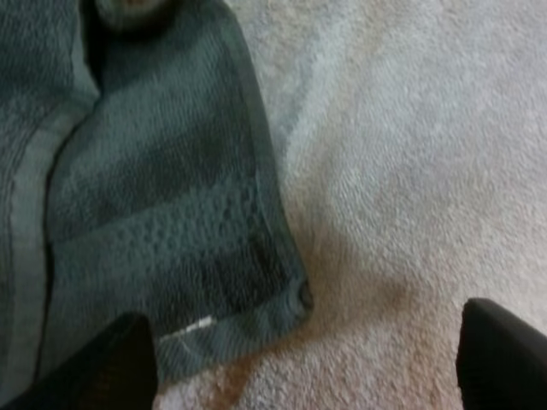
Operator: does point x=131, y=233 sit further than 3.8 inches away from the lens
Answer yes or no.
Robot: yes
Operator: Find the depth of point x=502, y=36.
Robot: about 7.8 inches
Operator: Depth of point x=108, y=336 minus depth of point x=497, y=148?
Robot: about -4.3 inches
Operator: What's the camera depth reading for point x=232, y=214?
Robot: about 7.7 inches
